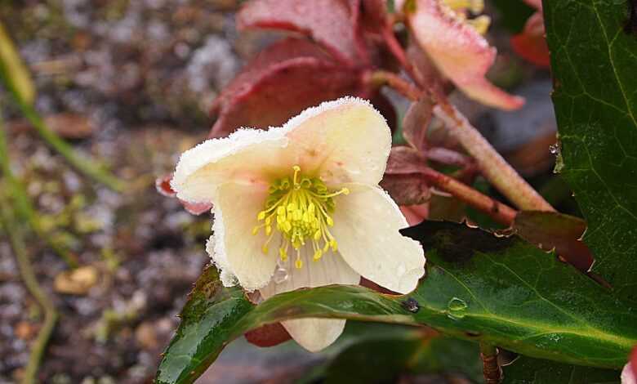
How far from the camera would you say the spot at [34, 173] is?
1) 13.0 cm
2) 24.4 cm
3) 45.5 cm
3) 45.5 cm

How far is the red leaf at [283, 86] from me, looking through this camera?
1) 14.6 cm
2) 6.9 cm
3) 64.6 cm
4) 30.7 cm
4) 30.7 cm

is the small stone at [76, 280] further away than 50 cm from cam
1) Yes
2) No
2) No

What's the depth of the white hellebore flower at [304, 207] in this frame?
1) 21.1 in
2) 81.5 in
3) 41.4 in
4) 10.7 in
4) 10.7 in

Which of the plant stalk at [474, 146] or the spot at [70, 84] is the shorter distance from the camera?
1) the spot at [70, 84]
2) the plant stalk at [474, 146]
2) the plant stalk at [474, 146]

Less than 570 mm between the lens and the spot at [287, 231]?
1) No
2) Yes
2) Yes

